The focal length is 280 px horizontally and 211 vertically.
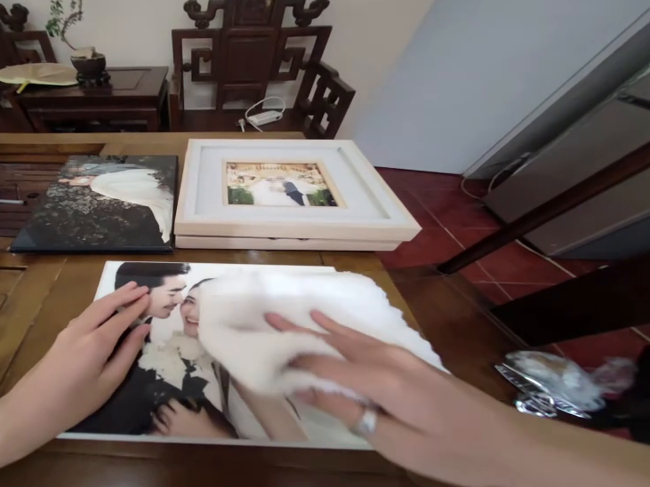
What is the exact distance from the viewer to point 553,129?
2244 millimetres

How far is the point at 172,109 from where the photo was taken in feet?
2.664

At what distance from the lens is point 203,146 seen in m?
0.421

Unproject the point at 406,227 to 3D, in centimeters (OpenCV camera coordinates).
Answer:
(7.5, -2.2, 37.9)

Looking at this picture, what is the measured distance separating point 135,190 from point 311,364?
36.9 centimetres

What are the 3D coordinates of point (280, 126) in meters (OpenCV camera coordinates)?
(-0.178, -0.637, 1.257)

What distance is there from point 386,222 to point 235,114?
1.126 metres

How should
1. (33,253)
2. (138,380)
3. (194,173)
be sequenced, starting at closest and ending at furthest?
(138,380) → (33,253) → (194,173)

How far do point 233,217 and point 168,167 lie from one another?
0.743 feet

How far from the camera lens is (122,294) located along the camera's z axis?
20.2 centimetres

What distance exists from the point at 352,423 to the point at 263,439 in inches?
3.13

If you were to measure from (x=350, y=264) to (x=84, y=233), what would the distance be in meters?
0.327

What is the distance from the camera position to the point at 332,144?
517 millimetres

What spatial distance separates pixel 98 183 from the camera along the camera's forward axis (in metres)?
0.346

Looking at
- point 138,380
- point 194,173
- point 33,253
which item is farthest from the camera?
point 194,173

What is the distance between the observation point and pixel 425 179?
250.8cm

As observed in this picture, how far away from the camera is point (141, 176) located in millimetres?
389

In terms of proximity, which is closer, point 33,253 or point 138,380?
point 138,380

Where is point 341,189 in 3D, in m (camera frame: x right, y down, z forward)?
(0.016, -0.094, 0.430)

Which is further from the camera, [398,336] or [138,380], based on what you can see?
[398,336]

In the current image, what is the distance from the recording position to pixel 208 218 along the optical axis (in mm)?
303

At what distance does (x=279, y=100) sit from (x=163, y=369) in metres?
1.395
